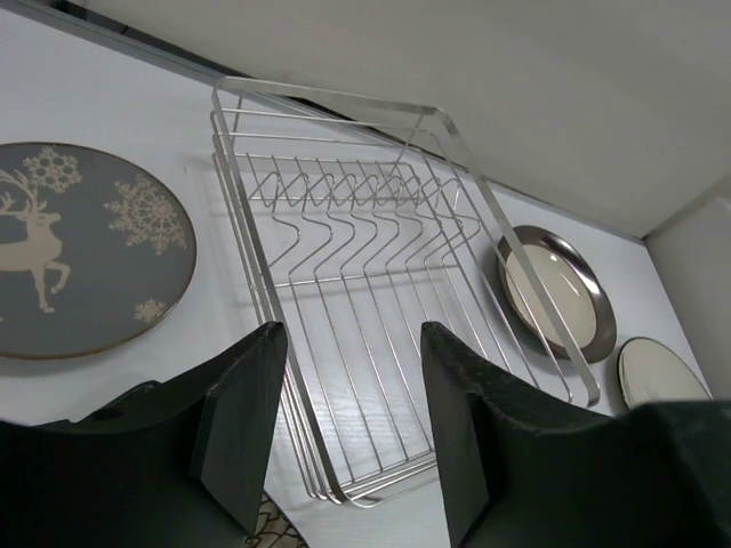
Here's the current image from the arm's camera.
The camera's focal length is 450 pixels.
What distance separates point (x=17, y=377) from point (x=143, y=280)? (in centimetres) A rough figure will do. Leave out the unit.
11
What depth would a depth sensor at the camera report for point (x=248, y=500)? (in centimetres) A rough figure will do. Leave out the unit.
11
Which is nearer to us in this shot, point (x=468, y=232) or point (x=17, y=377)?
point (x=17, y=377)
What's the z-distance of point (x=339, y=145) from the camera? (in centimetres) A rough figure will do. Leave out the unit.
62
